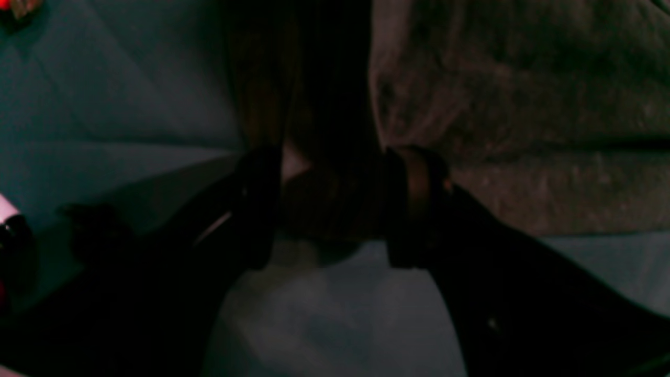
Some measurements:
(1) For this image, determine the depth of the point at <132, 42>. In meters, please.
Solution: Around 0.105 meters
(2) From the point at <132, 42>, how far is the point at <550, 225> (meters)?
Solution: Around 0.185 meters
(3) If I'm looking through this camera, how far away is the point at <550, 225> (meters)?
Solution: Around 0.124 meters
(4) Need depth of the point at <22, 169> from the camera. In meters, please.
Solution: Around 0.106 meters
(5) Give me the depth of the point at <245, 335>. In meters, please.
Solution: Around 0.127 meters
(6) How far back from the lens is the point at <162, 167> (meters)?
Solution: Around 0.107 meters
